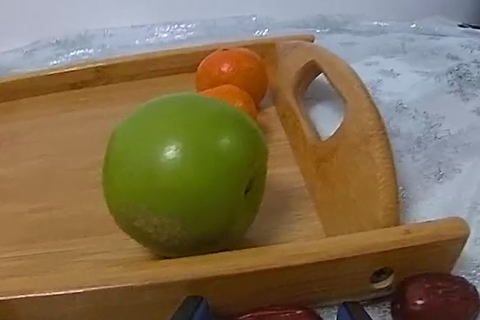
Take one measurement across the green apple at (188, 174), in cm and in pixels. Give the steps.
Real span ≈ 5.8 cm
Endpoints: (102, 174), (265, 174)
Span in pixels = 265 - 102 = 163 px
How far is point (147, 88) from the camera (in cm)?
37.6
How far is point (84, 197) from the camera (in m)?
0.251
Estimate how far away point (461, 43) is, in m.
0.506
